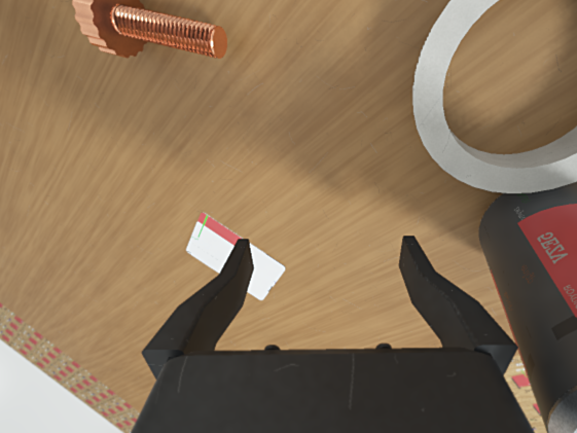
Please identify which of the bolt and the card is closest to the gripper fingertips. the card
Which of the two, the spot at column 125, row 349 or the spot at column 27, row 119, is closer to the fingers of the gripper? the spot at column 27, row 119
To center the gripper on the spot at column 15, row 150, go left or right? left
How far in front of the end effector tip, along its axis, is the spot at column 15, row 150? about 13.7 cm
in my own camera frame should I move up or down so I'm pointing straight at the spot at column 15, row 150 up
